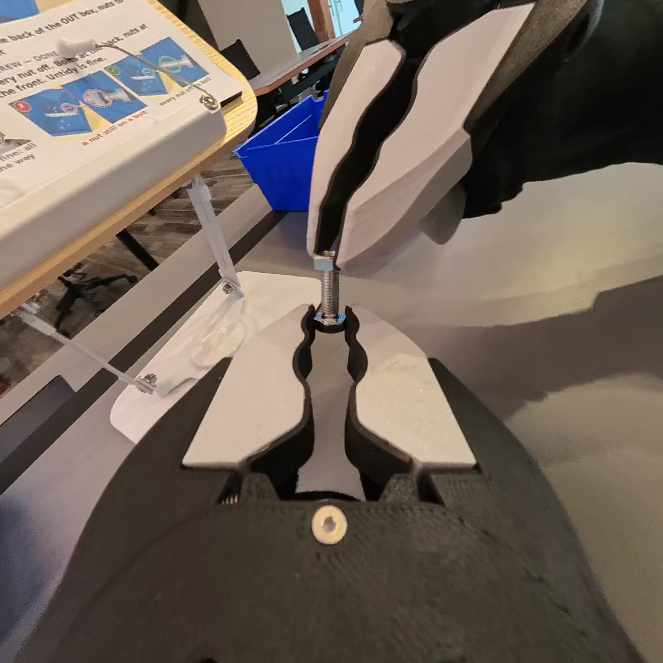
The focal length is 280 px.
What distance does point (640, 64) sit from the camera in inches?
4.42

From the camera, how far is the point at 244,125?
0.22 meters

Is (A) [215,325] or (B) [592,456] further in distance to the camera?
(A) [215,325]

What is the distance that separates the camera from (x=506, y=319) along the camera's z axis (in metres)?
0.22

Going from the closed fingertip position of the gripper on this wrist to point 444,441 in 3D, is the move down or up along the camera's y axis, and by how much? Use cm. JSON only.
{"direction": "down", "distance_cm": 3.7}

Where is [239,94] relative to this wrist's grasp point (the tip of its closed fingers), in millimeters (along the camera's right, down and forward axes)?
(-75, -183, 84)

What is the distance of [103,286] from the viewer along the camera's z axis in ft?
8.18

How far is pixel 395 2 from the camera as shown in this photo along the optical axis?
11.1 centimetres

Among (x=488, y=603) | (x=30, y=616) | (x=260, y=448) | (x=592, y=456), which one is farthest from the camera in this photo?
(x=30, y=616)

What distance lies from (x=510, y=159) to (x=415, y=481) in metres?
0.12

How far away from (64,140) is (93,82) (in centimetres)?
5.3

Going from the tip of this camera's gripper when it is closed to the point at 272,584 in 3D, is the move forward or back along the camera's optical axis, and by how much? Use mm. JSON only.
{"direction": "back", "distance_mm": 100}

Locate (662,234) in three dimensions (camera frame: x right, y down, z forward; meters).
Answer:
(0.260, -0.076, 0.219)

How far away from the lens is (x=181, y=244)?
8.478ft

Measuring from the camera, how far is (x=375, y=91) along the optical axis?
108 mm

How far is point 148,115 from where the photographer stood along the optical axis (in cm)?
18.8

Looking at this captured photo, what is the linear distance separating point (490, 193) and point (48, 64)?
0.27 metres

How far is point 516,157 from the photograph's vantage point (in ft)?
0.35

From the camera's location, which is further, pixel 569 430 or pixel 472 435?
pixel 569 430

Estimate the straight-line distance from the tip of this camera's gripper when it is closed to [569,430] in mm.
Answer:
153

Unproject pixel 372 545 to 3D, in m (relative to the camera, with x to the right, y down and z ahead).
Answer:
(0.007, 0.036, 0.047)

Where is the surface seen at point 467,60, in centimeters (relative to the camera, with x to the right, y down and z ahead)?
(4.3, -8.5, 8.7)

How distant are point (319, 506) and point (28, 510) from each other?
1.155 feet

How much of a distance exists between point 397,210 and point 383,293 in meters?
0.18

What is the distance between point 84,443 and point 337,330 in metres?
0.31

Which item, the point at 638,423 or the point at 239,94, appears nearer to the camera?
the point at 638,423

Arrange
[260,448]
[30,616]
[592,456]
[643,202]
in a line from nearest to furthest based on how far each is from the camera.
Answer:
[260,448]
[592,456]
[30,616]
[643,202]
